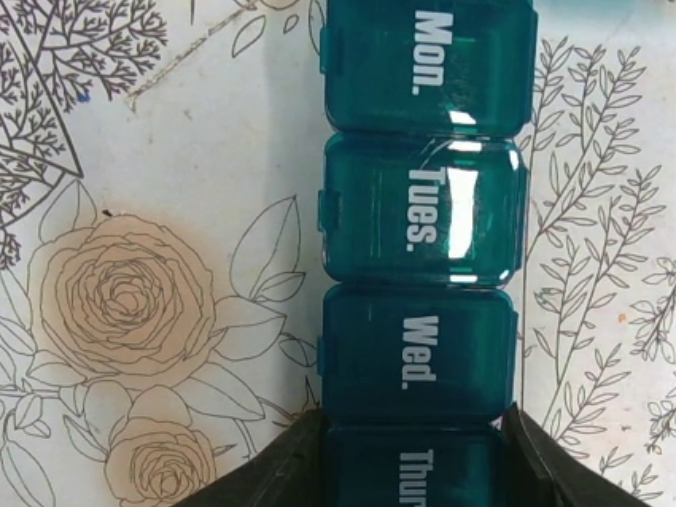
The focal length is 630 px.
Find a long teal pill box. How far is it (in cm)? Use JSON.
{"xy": [415, 210], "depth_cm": 12.0}
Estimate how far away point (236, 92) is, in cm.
13.5
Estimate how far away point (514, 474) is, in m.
0.127
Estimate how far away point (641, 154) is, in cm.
15.0
